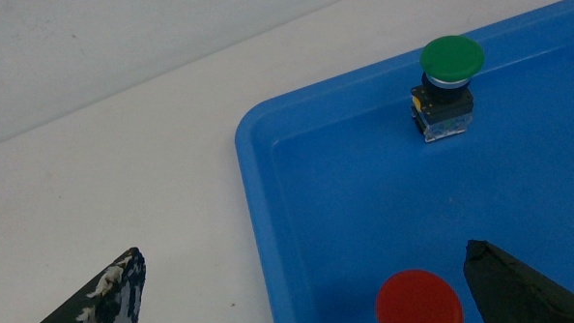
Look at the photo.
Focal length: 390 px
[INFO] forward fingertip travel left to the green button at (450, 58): 6.9in
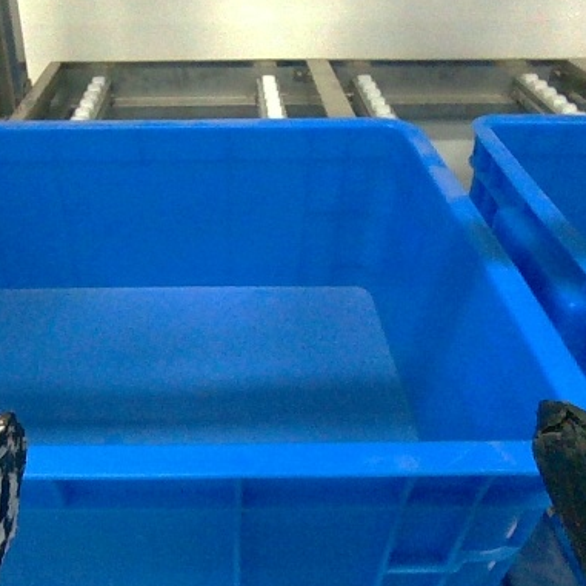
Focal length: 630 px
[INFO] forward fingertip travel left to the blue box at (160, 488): 3.3in
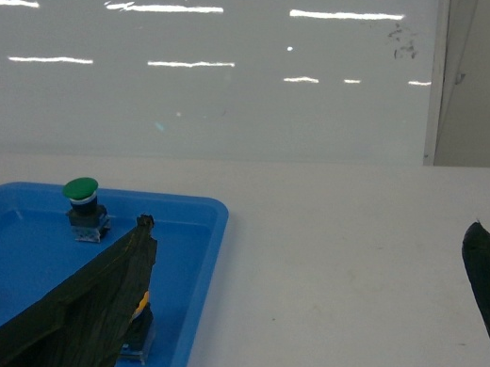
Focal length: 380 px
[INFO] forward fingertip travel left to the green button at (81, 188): 10.7in
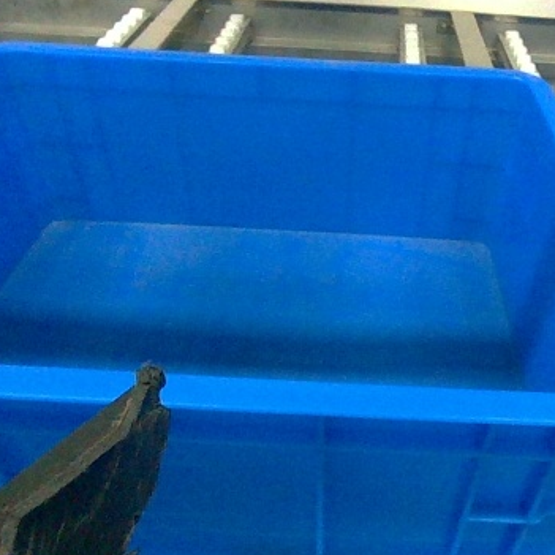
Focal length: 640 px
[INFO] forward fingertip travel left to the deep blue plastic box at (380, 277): 14.7in
